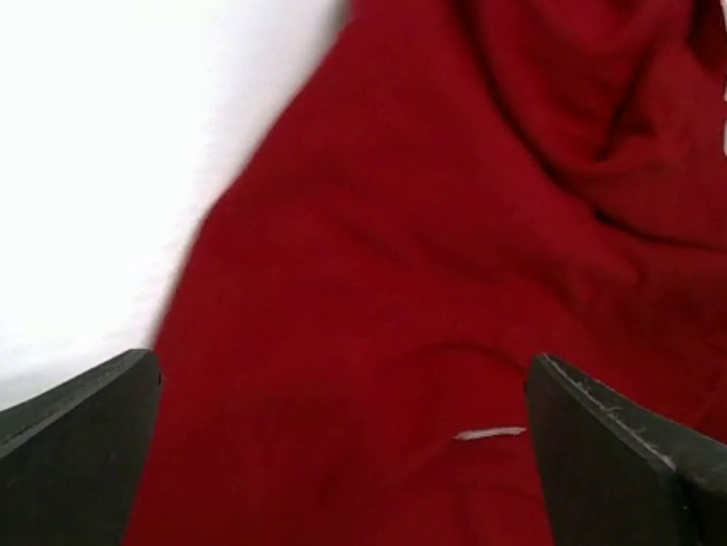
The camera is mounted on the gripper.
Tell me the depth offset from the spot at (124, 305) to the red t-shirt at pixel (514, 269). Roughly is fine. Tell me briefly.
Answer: Around 3 inches, I think.
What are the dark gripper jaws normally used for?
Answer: They are normally used for grasping and holding objects.
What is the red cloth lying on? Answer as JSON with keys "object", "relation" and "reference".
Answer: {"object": "red cloth", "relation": "on", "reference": "white surface"}
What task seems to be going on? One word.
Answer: Folding
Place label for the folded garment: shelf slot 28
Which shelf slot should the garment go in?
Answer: The garment should go in shelf slot 28.
